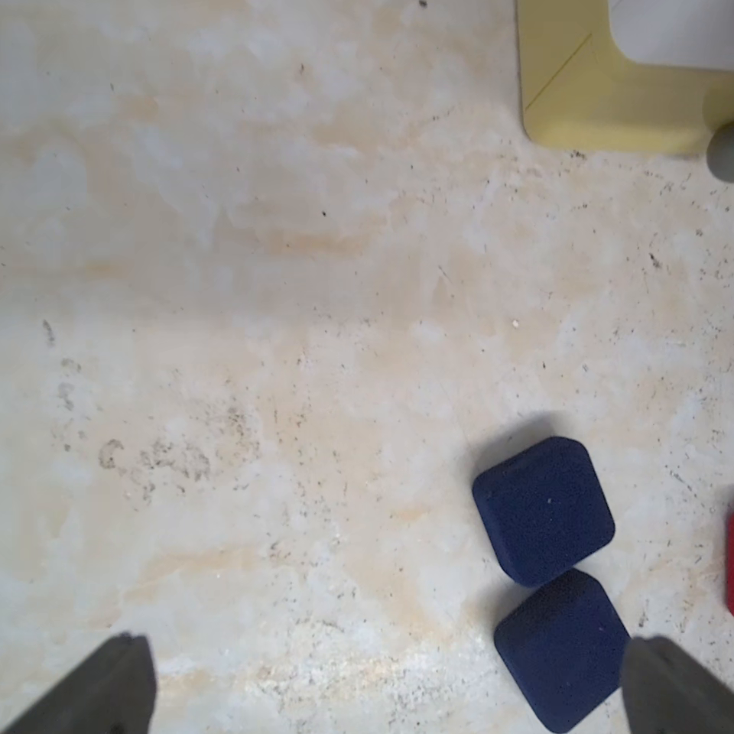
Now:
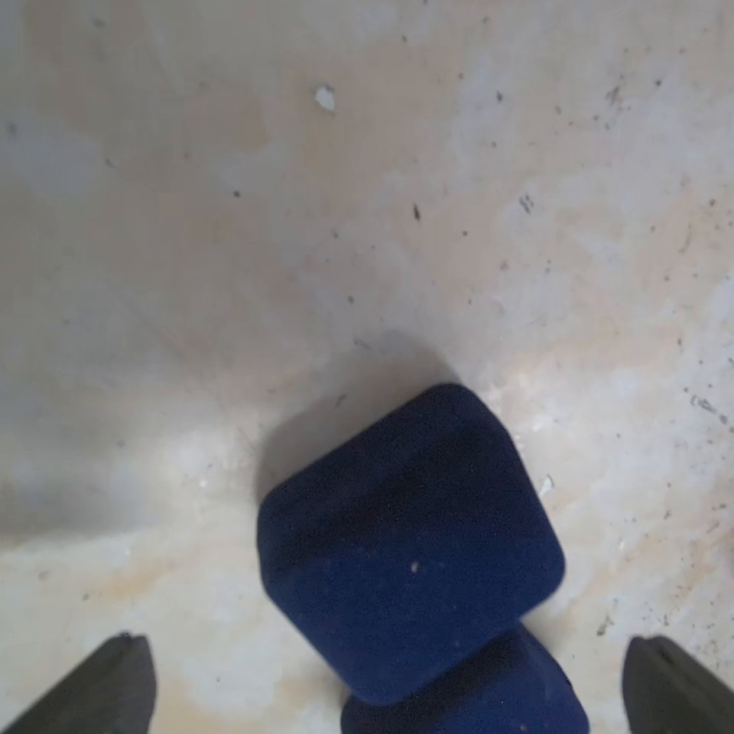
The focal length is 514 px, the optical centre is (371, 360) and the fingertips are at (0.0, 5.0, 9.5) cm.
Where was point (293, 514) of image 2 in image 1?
[493, 477]
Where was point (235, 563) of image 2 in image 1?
[455, 515]
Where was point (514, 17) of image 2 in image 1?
[578, 305]
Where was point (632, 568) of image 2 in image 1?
[654, 577]
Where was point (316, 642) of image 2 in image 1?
[498, 540]
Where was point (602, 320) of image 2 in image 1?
[620, 422]
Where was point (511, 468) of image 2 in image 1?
[588, 462]
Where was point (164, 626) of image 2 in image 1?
[418, 546]
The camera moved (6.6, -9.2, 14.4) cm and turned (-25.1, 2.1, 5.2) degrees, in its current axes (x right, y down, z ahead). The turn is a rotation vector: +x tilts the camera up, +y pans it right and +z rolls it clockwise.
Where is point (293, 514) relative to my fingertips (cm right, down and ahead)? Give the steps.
Same point in image 1: (493, 477)
Lens distortion: small
Without the rotation = (493, 477) rotated by (25.1, -2.1, -5.2) degrees = (473, 238)
Disparity in y = 238 - 514 = -276 px
Pixels from centre = 238 - 360 = -122 px
Depth = (focal length * move down - pixels from centre * move ahead) / disparity = (514 * (-9.2) - (-122) * 14.4) / (-276) = (-4728.8 - (-1756.8)) / (-276) = -2972 / (-276) = 10.8 cm
Right of the camera ~ -1.7 cm
Down from the camera ~ 3.0 cm
Offset = (right, down, depth) - fingertips = (-1.7, 3.0, 10.8) - (0.0, 5.0, 9.5) = (-1.7, -2.0, 1.3) cm
If I closed now, would that point be between the fingertips? no
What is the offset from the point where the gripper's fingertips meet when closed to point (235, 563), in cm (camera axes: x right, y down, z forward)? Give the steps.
Same point in image 1: (455, 515)
Lens distortion: small
Without the rotation = (455, 515) rotated by (25.1, -2.1, -5.2) degrees = (436, 278)
Disparity in y = 278 - 563 = -285 px
Pixels from centre = 278 - 360 = -82 px
Depth = (focal length * move down - pixels from centre * move ahead) / disparity = (514 * (-9.2) - (-82) * 14.4) / (-285) = (-4728.8 - (-1180.8)) / (-285) = -3548 / (-285) = 12.4 cm
Right of the camera ~ -3.3 cm
Down from the camera ~ 4.6 cm
Offset = (right, down, depth) - fingertips = (-3.3, 4.6, 12.4) - (0.0, 5.0, 9.5) = (-3.3, -0.4, 2.9) cm
If I closed now, would that point be between the fingertips? no
